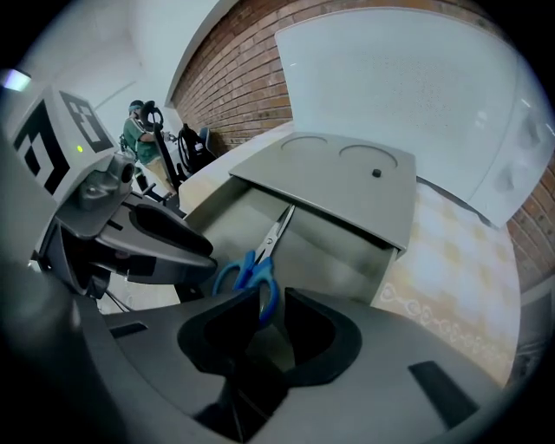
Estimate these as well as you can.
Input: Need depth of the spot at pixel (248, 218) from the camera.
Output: 0.19 m
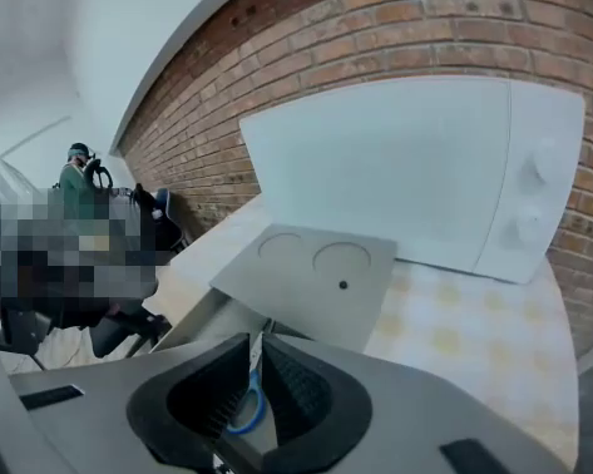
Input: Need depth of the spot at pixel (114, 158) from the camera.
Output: 1.63 m
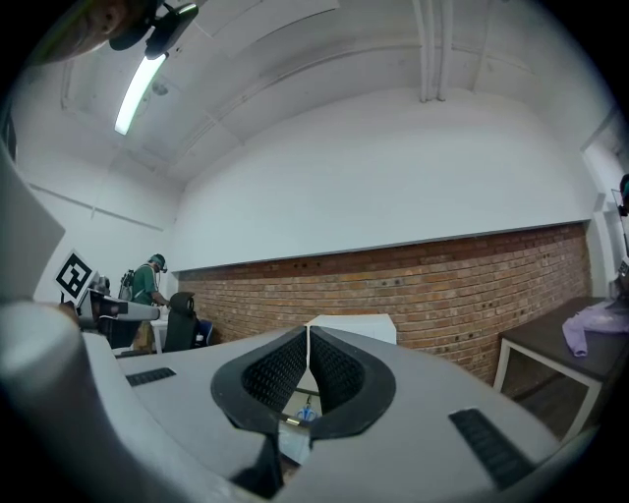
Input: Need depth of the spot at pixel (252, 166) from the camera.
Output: 1.50 m
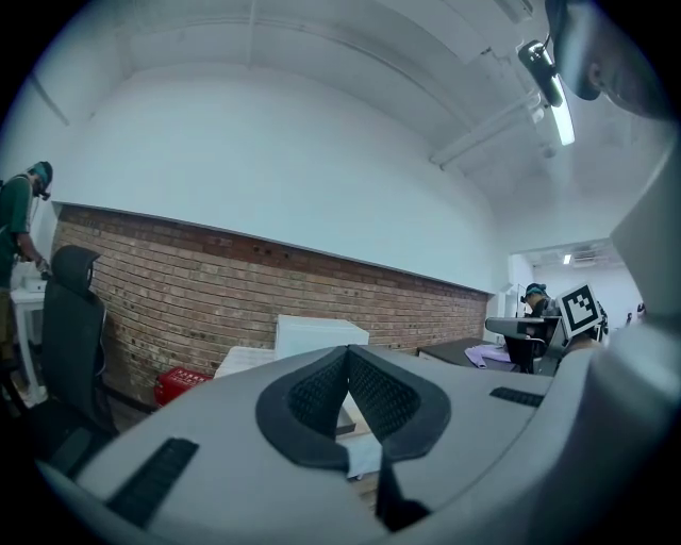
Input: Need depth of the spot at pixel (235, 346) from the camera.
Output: 0.86 m
